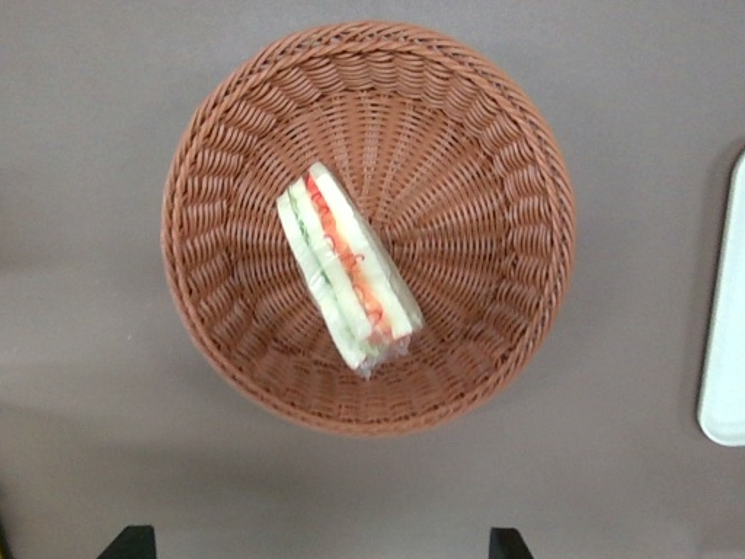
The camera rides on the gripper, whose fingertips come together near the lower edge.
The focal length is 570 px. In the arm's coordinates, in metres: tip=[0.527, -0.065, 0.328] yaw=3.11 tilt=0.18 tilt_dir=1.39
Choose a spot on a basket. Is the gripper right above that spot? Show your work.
Basket: pixel (444, 153)
Where the gripper would land: (355, 329)
Error right in the image ≈ 0.063 m
Error up in the image ≈ 0.101 m
Image right, in the arm's axes = (cos(yaw), sin(yaw)) = (cos(3.11), sin(3.11)) = (-1.000, 0.032)
Image up, in the arm's axes = (-sin(yaw), cos(yaw)) = (-0.032, -1.000)
Move = error right × image right + error up × image up = 0.063 × (-1.000, 0.032) + 0.101 × (-0.032, -1.000) = (-0.066, -0.099) m
Target = tip + move = (0.527, -0.065) + (-0.066, -0.099) = (0.461, -0.164) m
Distance to move = √((-0.066)² + (-0.099)²) = 0.119 m
Lined up (within 0.02 m)? 0.119 ≥ 0.02, so no
